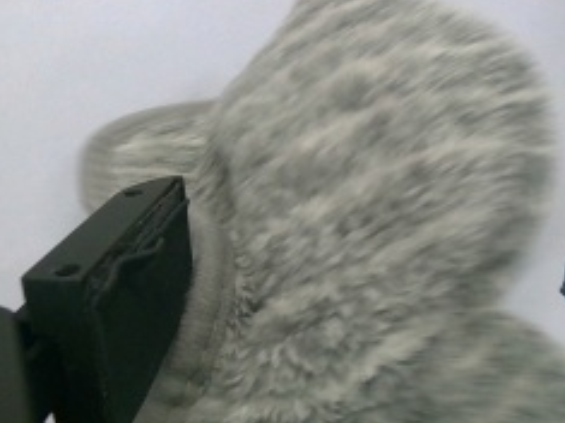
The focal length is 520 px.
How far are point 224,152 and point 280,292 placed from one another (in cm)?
4.9

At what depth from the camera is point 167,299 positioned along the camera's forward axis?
97 mm

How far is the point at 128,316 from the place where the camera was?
3.25 inches

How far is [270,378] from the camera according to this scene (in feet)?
0.338

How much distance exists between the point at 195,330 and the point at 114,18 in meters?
0.173

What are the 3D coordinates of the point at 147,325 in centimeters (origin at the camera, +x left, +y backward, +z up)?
(2.2, -8.9, -1.9)

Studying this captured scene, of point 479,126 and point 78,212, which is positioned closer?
point 479,126

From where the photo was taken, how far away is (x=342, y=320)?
0.106m

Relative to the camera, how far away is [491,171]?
0.119m

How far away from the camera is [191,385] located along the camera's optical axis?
106 millimetres

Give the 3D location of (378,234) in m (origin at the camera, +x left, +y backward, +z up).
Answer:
(-0.022, -0.115, -0.005)

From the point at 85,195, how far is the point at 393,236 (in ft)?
0.395

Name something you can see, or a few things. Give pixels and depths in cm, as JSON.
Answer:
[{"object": "sock", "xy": [405, 109], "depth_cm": 12.9}]

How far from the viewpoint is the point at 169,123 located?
19.5 cm

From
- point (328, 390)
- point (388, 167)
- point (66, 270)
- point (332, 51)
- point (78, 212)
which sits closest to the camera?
point (66, 270)

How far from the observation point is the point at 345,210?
0.395 ft

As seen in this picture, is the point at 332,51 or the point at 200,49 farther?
the point at 200,49

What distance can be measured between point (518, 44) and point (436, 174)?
12.4cm
